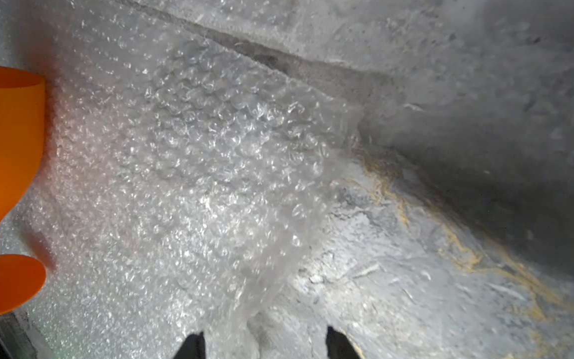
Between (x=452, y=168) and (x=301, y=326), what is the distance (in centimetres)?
9.6

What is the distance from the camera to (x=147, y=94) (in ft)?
0.602

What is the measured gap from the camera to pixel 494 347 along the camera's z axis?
0.126m

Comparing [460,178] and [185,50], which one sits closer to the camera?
[460,178]

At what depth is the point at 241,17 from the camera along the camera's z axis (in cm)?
14.8

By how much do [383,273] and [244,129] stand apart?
3.31 inches

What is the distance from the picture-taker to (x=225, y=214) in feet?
0.568

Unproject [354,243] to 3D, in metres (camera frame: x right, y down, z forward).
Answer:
(0.028, 0.025, 0.144)

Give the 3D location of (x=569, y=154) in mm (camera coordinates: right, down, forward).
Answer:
(85, -7, 106)

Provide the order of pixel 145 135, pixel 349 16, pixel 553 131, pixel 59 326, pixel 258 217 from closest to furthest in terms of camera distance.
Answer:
pixel 553 131 → pixel 349 16 → pixel 258 217 → pixel 145 135 → pixel 59 326

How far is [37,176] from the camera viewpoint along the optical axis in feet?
0.876

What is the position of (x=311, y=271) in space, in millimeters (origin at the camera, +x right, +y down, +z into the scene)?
(11, 38, 155)

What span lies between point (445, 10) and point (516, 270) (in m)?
0.085

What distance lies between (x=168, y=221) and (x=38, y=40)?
166mm

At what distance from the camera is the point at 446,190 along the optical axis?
0.124 meters

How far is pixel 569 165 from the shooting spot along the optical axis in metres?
0.106

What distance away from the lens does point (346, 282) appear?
14.9cm

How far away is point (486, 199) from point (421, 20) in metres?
0.061

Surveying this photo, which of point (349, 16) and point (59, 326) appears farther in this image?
point (59, 326)

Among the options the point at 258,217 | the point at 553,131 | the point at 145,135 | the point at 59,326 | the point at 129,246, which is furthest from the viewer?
the point at 59,326

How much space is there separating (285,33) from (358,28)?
3.1cm

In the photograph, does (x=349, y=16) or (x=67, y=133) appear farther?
(x=67, y=133)

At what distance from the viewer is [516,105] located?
0.109 m
